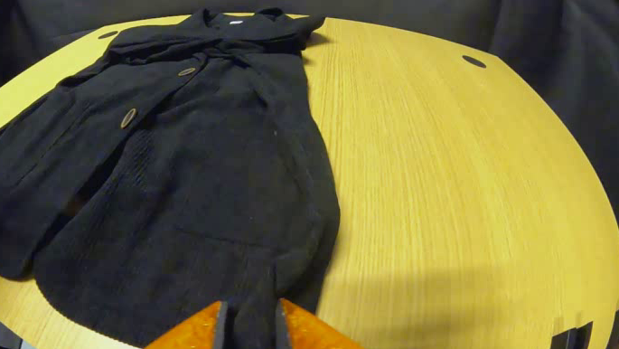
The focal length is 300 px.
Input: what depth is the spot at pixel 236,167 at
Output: About 20.1 centimetres
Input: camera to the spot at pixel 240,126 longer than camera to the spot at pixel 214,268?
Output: Yes
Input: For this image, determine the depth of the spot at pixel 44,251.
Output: About 12.5 centimetres
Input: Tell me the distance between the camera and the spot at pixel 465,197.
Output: About 20.9 centimetres
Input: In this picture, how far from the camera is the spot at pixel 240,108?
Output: About 25.2 centimetres
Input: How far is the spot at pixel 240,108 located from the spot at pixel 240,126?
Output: About 2.7 centimetres
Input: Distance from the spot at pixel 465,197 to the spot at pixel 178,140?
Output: About 22.5 centimetres
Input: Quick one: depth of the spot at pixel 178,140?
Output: About 21.0 centimetres
